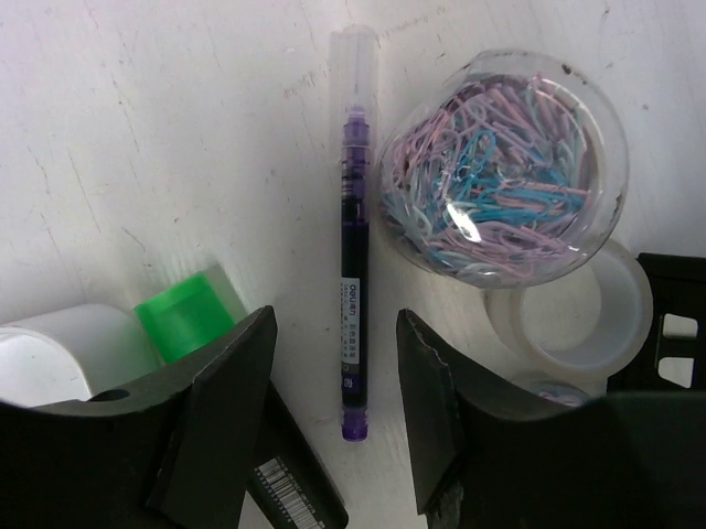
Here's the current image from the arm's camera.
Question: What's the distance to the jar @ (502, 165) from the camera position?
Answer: From the lens, the jar @ (502, 165) is about 0.107 m away.

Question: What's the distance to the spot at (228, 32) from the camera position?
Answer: From the lens, the spot at (228, 32) is about 0.146 m away.

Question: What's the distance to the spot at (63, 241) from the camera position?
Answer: From the lens, the spot at (63, 241) is about 0.148 m away.

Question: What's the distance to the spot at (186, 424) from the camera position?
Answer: From the lens, the spot at (186, 424) is about 0.071 m away.

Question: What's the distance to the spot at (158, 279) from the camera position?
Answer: From the lens, the spot at (158, 279) is about 0.151 m away.

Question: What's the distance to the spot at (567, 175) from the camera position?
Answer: From the lens, the spot at (567, 175) is about 0.105 m away.

